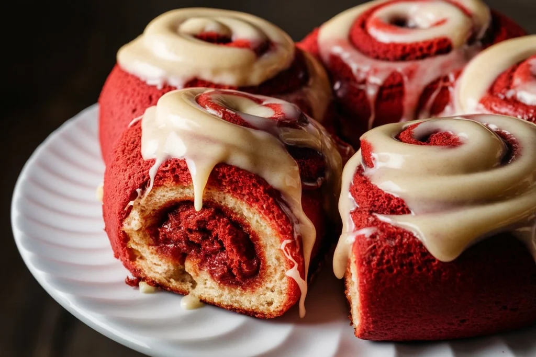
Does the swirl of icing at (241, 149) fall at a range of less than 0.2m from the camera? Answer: No.
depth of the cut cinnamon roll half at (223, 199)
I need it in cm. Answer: That's 30.2cm.
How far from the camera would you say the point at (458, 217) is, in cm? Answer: I'd estimate 28.1cm.
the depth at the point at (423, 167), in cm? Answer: It's roughly 28.8cm from the lens.
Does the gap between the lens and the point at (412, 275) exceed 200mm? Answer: Yes.
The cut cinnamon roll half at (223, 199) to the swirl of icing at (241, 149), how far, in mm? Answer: About 18mm.
